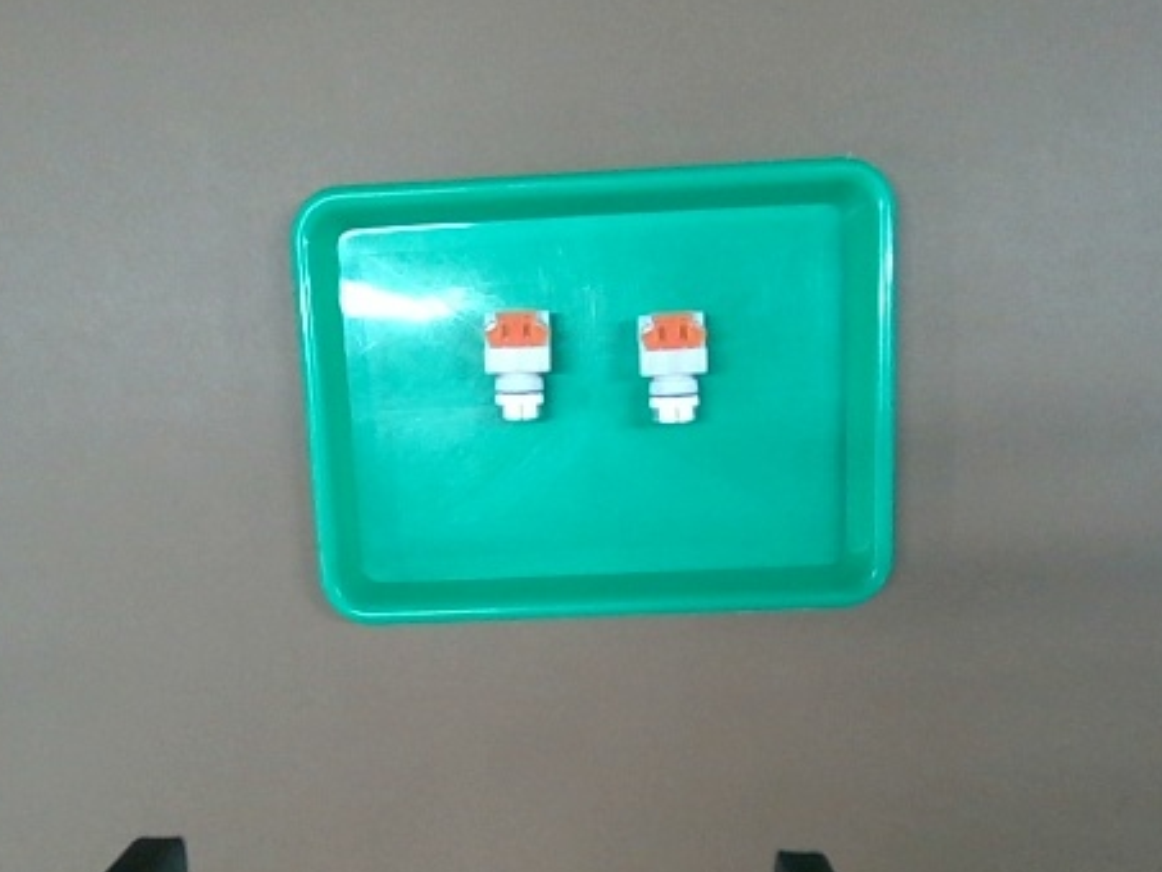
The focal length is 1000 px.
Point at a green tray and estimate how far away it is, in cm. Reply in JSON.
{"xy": [591, 509], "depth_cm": 60.4}
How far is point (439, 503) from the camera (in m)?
0.606
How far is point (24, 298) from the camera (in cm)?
59.1
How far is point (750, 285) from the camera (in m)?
0.577
